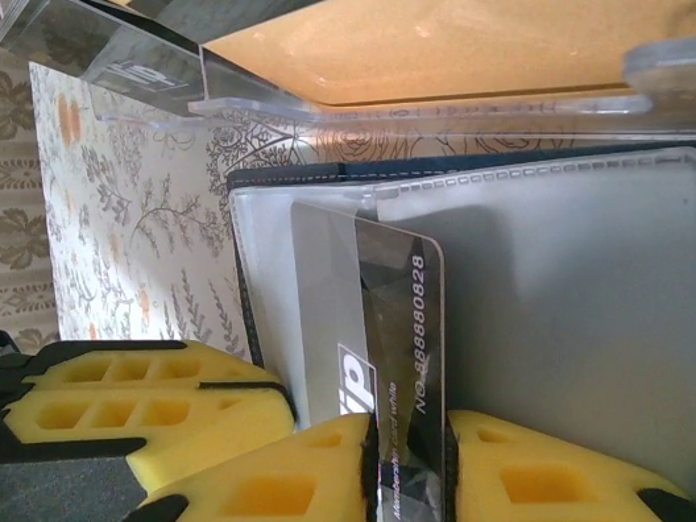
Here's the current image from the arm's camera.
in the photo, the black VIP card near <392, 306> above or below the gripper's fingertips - above
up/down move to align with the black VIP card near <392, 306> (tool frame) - 2.4 cm up
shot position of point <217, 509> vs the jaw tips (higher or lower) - lower
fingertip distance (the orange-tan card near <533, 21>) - 7.2 cm
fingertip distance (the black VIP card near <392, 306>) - 2.5 cm
